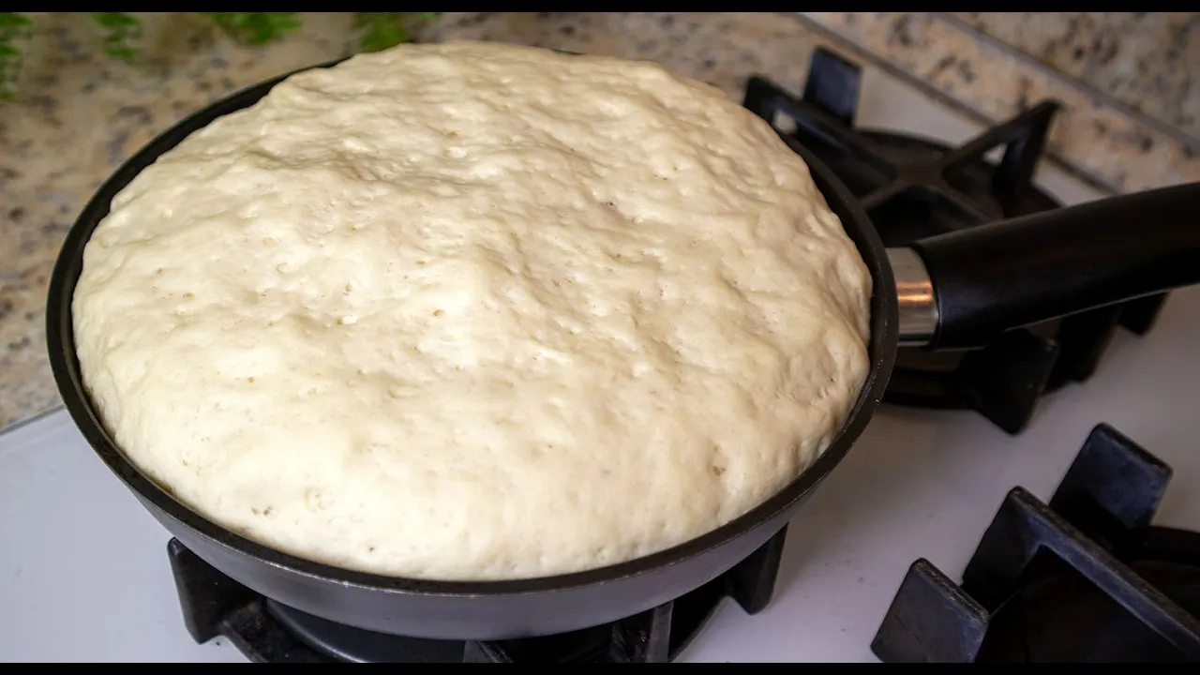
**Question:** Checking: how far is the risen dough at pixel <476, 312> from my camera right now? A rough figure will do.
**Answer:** 46 cm

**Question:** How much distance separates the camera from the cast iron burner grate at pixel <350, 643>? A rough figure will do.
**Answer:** 51 cm

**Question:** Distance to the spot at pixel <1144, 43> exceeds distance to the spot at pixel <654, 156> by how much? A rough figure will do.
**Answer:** 17 cm

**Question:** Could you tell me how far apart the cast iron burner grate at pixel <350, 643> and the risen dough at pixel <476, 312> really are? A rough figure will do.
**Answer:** 12 cm

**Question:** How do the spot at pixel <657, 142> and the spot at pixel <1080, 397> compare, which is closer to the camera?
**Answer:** The spot at pixel <657, 142>

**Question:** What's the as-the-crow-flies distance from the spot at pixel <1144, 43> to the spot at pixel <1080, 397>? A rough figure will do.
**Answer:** 18 cm

